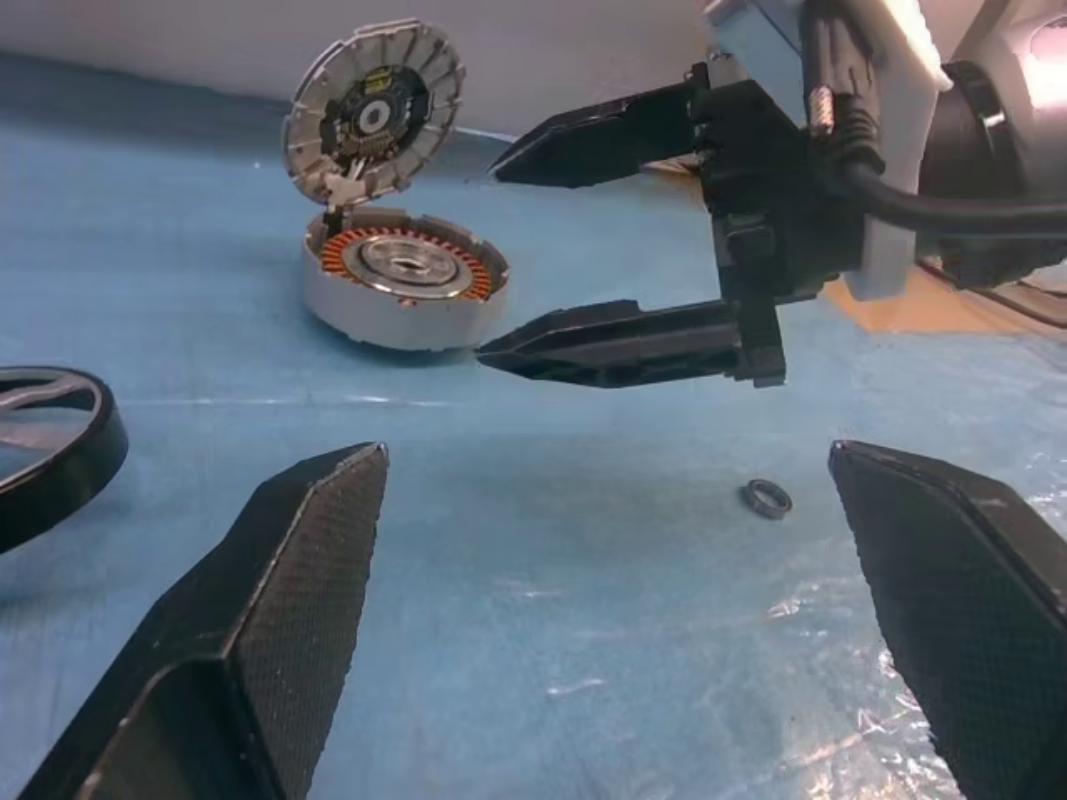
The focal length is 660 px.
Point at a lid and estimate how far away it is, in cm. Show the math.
Pixel: (375, 100)
Edge pixels: (305, 194), (435, 30)
Span in the image = sqrt((435 - 305)^2 + (194 - 30)^2) = 209 px
True span: about 9.1 cm
Distance = focal length * true span / span in the image = 660 * 9.1 / 209 = 28.7 cm
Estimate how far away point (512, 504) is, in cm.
23.7
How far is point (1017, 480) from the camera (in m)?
0.358
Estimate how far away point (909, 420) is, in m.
0.383
